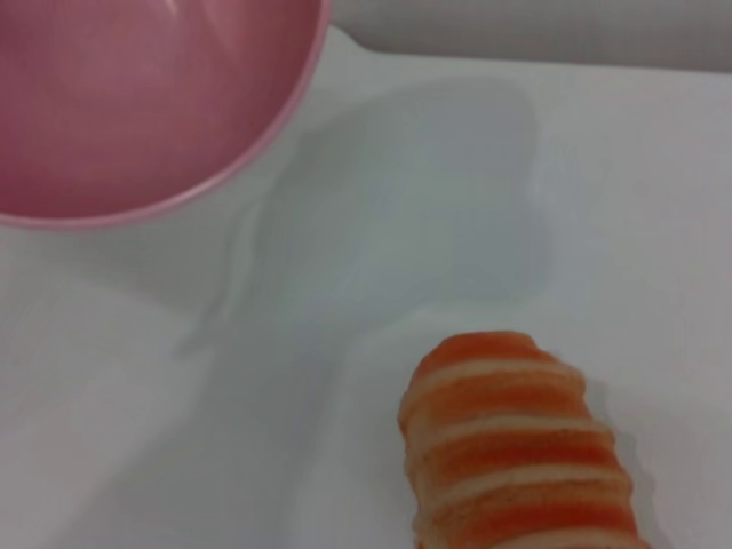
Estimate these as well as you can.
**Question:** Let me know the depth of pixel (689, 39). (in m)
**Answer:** 0.361 m

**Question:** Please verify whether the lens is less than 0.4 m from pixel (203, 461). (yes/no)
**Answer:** yes

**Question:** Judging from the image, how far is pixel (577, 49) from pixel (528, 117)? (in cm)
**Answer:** 7.3 cm

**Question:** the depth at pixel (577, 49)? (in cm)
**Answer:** 39.3 cm

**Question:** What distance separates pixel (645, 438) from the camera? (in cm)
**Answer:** 26.3 cm

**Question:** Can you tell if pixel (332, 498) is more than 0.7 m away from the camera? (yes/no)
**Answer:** no

